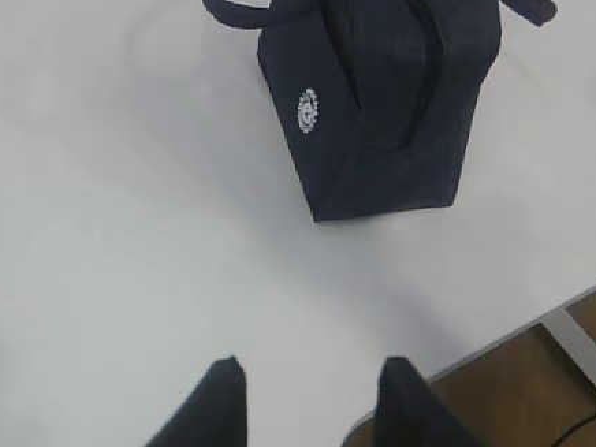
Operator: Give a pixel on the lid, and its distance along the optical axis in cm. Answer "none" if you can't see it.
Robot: none
